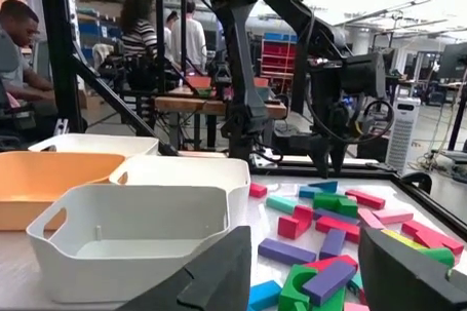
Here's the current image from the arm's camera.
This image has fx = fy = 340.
* **the tray located at (138,229) vs the blue block located at (266,292) closer to fingers:** the blue block
